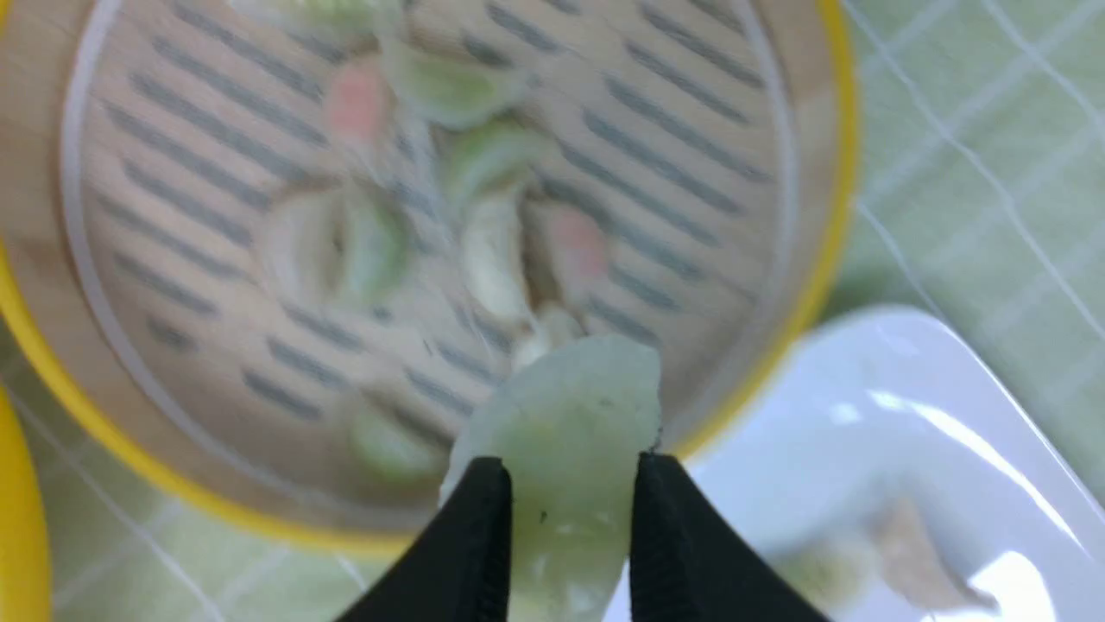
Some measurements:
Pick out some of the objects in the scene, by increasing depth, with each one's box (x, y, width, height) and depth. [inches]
yellow container: [0, 391, 51, 231], 8.1 in
white dumpling: [511, 302, 74, 71], 9.7 in
white dumpling: [461, 187, 71, 138], 9.8 in
pink dumpling: [540, 207, 69, 94], 9.8 in
pink dumpling: [325, 55, 68, 90], 9.9 in
round steamer basket: [0, 0, 857, 555], 10.7 in
brown food piece: [872, 498, 124, 113], 11.5 in
white plate: [688, 308, 417, 314], 11.8 in

